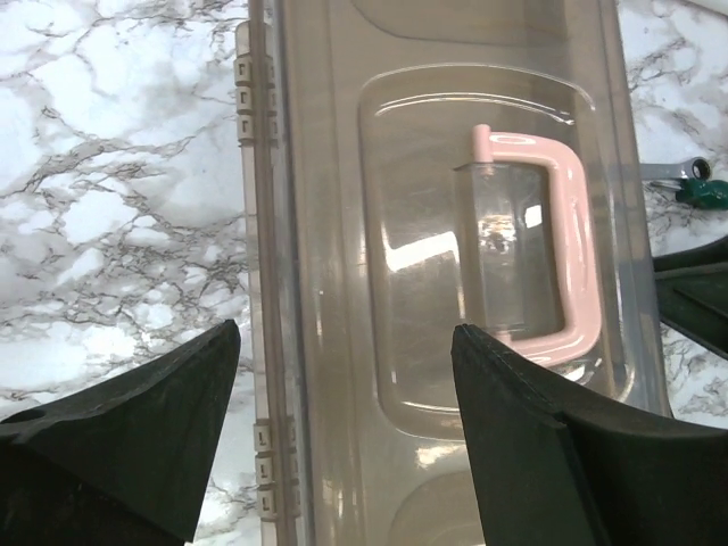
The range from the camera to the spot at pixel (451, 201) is 21.4cm.
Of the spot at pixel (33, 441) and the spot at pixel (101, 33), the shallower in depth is the spot at pixel (33, 441).
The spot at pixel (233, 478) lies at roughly 37.5cm from the camera.
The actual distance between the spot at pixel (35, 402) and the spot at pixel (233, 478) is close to 16.8cm.
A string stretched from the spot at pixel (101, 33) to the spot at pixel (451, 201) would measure 36.8cm.
